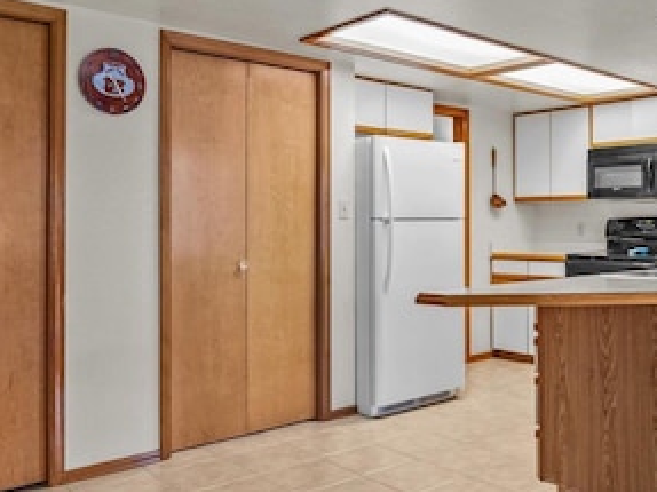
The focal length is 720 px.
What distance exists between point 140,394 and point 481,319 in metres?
3.12

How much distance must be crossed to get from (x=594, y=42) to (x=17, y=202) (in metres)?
2.83

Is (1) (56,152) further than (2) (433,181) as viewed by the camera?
No

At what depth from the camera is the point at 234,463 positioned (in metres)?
3.60

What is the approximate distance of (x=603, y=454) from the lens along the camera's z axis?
2692 millimetres

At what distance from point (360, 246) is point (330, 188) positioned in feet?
1.32

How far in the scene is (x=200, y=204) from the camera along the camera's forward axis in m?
3.84

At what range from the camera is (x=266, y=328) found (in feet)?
13.5

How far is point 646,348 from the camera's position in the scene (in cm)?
253

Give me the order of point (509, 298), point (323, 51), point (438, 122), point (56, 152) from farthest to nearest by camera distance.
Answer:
point (438, 122)
point (323, 51)
point (56, 152)
point (509, 298)

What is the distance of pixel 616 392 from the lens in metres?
2.64

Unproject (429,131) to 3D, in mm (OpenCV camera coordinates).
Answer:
(709, -796, 4940)

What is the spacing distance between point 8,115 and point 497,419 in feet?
9.65

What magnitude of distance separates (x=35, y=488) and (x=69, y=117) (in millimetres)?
1634

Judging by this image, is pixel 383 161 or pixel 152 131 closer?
pixel 152 131

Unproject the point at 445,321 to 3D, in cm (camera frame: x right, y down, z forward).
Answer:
(75, 48, 452)

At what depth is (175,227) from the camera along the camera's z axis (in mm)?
3751

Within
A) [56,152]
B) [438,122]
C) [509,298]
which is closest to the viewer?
[509,298]

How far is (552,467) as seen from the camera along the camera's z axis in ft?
9.43

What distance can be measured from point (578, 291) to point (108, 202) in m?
2.20

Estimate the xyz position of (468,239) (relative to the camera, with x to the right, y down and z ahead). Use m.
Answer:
(1.15, -0.06, 5.81)

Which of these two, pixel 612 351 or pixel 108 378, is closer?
pixel 612 351

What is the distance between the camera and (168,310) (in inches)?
144
